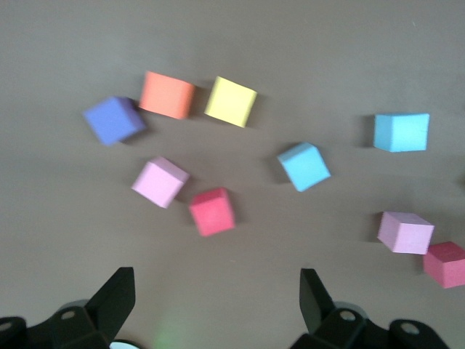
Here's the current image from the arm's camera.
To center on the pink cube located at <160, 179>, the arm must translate left.
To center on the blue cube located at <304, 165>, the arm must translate right.
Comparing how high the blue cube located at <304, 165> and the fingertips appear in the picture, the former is higher.
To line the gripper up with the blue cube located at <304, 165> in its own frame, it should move 12.8 centimetres to the right and 5.5 centimetres up.
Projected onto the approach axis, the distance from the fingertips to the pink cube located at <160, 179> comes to 32.5 centimetres.
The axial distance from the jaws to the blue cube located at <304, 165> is 32.2 centimetres.
